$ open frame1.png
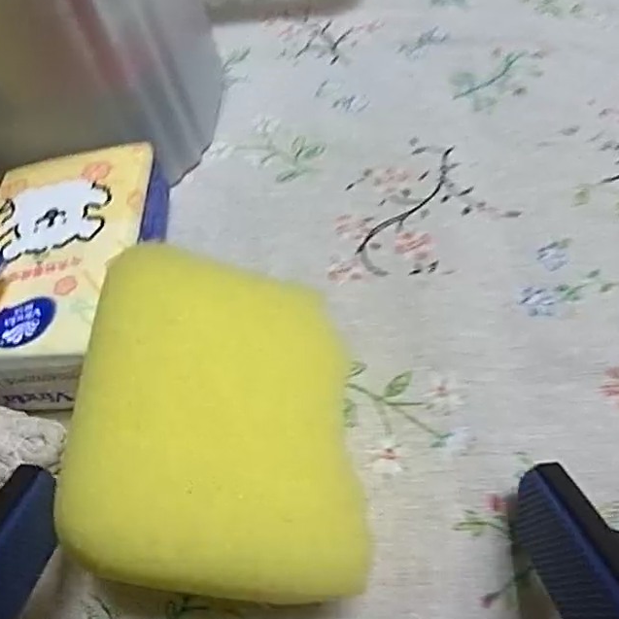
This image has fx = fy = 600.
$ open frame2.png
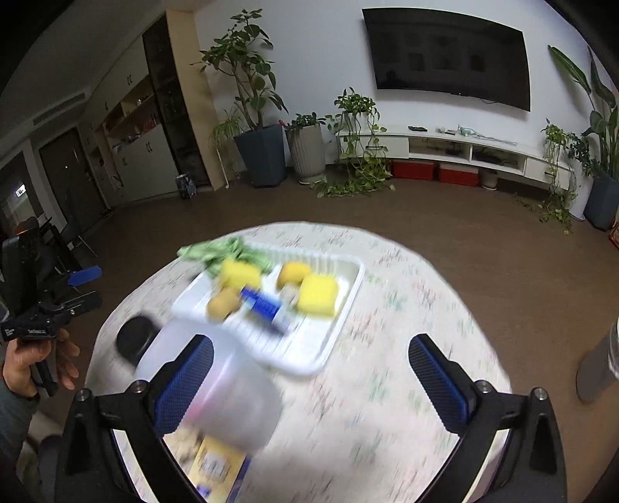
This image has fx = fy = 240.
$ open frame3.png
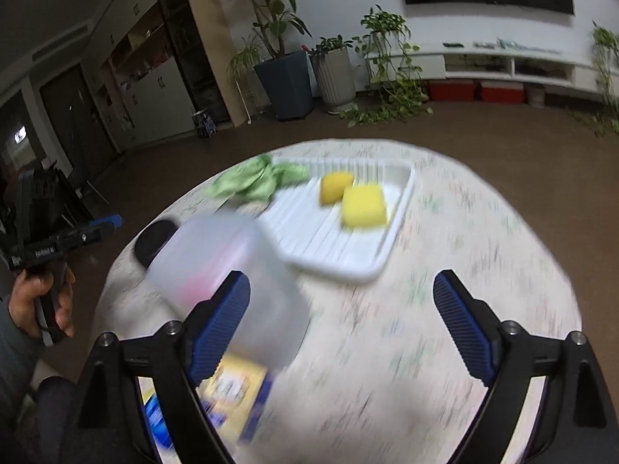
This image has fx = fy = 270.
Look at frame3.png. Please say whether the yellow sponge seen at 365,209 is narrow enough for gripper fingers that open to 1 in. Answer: Nope.
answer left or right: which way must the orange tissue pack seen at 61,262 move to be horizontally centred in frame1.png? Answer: Right.
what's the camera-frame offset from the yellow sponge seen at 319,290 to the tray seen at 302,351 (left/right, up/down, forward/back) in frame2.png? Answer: Left: 0.9 in, then down: 3.0 in, then back: 1.6 in.
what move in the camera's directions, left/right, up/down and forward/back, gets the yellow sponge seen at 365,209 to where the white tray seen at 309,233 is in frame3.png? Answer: Left: 2.8 in, then down: 1.3 in, then forward: 1.0 in.
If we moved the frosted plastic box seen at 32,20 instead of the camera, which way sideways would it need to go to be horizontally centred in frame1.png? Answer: Right.
